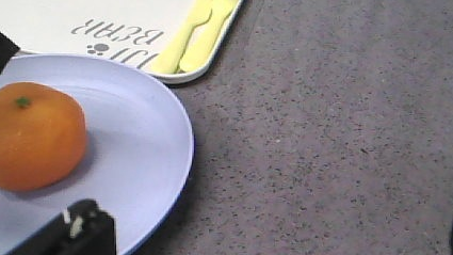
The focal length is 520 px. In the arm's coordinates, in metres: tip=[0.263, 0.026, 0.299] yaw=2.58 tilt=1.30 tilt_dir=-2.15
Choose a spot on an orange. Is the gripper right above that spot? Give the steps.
Orange: pixel (25, 133)
Spot straight below the gripper: below the picture
Offset right in the picture ~ -0.149 m
Offset up in the picture ~ 0.169 m
Picture right, in the arm's axes = (cos(yaw), sin(yaw)) = (cos(2.58), sin(2.58)) = (-0.846, 0.533)
Picture up, in the arm's axes = (-sin(yaw), cos(yaw)) = (-0.533, -0.846)
Move = offset right * picture right + offset up * picture up = -0.149 * (-0.846, 0.533) + 0.169 * (-0.533, -0.846) = (0.036, -0.222) m
New position = tip + move = (0.263, 0.026) + (0.036, -0.222) = (0.299, -0.196) m
Length of the move = sqrt(0.036**2 + (-0.222)**2) = 0.225 m
Lined up (within 0.02 m)? 0.225 >= 0.02, so no
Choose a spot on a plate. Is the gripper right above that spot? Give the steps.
Plate: pixel (134, 170)
Spot straight below the gripper: below the picture
Offset right in the picture ~ -0.094 m
Offset up in the picture ~ 0.193 m
Picture right, in the arm's axes = (cos(yaw), sin(yaw)) = (cos(2.58), sin(2.58)) = (-0.846, 0.533)
Picture up, in the arm's axes = (-sin(yaw), cos(yaw)) = (-0.533, -0.846)
Move = offset right * picture right + offset up * picture up = -0.094 * (-0.846, 0.533) + 0.193 * (-0.533, -0.846) = (-0.023, -0.213) m
New position = tip + move = (0.263, 0.026) + (-0.023, -0.213) = (0.240, -0.187) m
Length of the move = sqrt((-0.023)**2 + (-0.213)**2) = 0.214 m
Lined up (within 0.02 m)? 0.214 >= 0.02, so no
